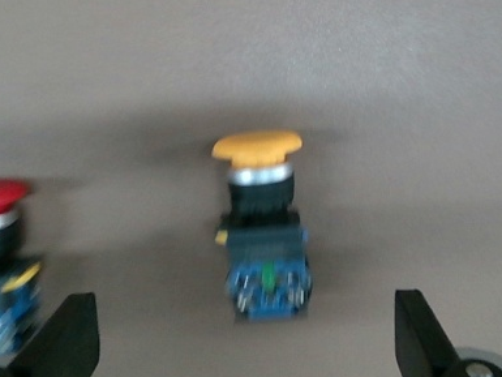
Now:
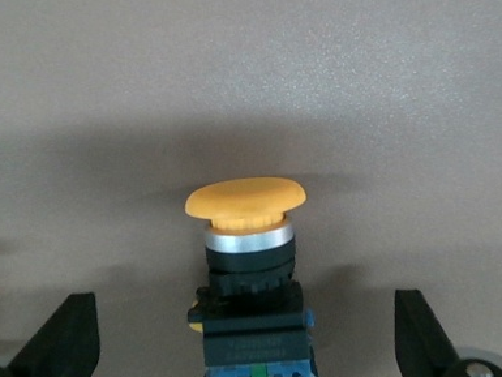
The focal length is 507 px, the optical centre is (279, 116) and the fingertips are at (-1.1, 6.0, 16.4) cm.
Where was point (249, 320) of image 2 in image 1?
[260, 230]
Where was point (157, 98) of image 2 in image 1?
[187, 73]
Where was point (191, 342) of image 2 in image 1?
[216, 254]
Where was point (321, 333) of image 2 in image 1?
[315, 251]
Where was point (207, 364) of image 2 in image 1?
[230, 263]
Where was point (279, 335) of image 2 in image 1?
[282, 241]
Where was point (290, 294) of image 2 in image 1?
[290, 214]
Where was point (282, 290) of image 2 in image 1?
[284, 211]
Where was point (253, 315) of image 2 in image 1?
[263, 225]
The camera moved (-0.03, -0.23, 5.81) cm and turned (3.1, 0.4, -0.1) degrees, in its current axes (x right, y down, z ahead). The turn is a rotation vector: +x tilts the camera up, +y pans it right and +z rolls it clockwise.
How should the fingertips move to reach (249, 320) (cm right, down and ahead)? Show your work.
In image 1: (260, 230)
Lens distortion: small
With the camera's turn undone = (260, 230) rotated by (-3.1, -0.4, 0.1) degrees = (256, 259)
Disparity in y = 259 - 320 = -61 px
Pixels from centre = 259 - 116 = 143 px
Depth = (focal length * move down - pixels from centre * move ahead) / disparity = (507 * (-0.23) - 143 * 5.81) / (-61) = (-116.61 - 830.83) / (-61) = -947.44 / (-61) = 15.5 cm
Right of the camera = (x - centre x) * depth / focal length = (249 - 279) * 15.5 / 507 = -0.9 cm
Down from the camera = (y - centre y) * depth / focal length = (320 - 116) * 15.5 / 507 = 6.2 cm
Offset = (right, down, depth) - fingertips = (-0.9, 6.2, 15.5) - (-1.1, 6.0, 16.4) = (0.2, 0.2, -0.9) cm
Between the fingers? yes
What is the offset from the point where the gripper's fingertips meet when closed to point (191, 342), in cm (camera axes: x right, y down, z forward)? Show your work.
In image 1: (216, 254)
Lens distortion: small
With the camera's turn undone = (216, 254) rotated by (-3.1, -0.4, 0.1) degrees = (211, 284)
Disparity in y = 284 - 342 = -58 px
Pixels from centre = 284 - 116 = 168 px
Depth = (focal length * move down - pixels from centre * move ahead) / disparity = (507 * (-0.23) - 168 * 5.81) / (-58) = (-116.61 - 976.08) / (-58) = -1092.69 / (-58) = 18.8 cm
Right of the camera = (x - centre x) * depth / focal length = (191 - 279) * 18.8 / 507 = -3.3 cm
Down from the camera = (y - centre y) * depth / focal length = (342 - 116) * 18.8 / 507 = 8.4 cm
Offset = (right, down, depth) - fingertips = (-3.3, 8.4, 18.8) - (-1.1, 6.0, 16.4) = (-2.2, 2.4, 2.4) cm
Between the fingers? no
